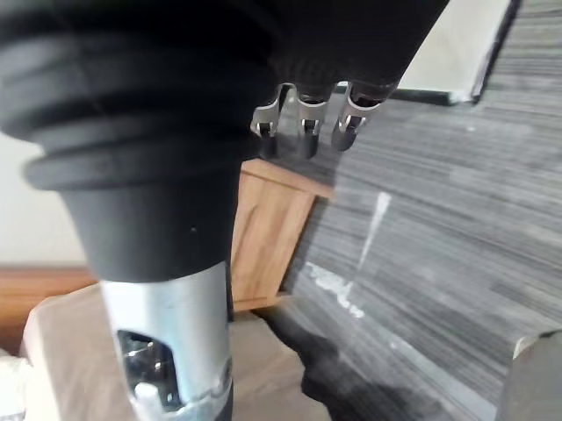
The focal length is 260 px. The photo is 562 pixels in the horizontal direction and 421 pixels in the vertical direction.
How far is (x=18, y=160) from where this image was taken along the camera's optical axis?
1.962 ft

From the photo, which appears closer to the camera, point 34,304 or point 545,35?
point 545,35

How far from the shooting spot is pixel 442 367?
1.854 feet

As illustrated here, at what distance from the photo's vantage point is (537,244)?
18.74 inches

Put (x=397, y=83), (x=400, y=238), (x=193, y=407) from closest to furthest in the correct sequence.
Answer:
(x=193, y=407) < (x=397, y=83) < (x=400, y=238)

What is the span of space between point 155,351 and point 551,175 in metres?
0.680

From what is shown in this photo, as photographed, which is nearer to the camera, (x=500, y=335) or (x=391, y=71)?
(x=391, y=71)

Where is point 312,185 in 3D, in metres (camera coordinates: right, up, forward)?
(0.108, 0.101, 0.755)

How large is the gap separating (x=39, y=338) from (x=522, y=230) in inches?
39.75

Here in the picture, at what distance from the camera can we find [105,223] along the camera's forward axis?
0.174ft

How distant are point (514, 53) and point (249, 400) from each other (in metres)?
0.900

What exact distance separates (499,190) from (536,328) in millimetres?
262

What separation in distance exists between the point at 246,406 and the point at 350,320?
0.355m

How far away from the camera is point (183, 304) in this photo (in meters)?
0.061

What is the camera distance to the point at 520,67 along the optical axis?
1.691 ft

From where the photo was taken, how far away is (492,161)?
543mm

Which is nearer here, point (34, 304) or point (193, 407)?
point (193, 407)

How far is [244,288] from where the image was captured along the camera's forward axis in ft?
2.348

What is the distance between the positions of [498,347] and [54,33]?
2.315ft

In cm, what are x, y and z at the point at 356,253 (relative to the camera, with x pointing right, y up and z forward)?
(23.6, -9.2, 75.6)

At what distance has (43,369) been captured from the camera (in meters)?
0.529

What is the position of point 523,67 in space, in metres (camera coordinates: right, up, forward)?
(0.494, 0.303, 0.511)

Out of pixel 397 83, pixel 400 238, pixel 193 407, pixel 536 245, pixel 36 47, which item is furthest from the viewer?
pixel 400 238
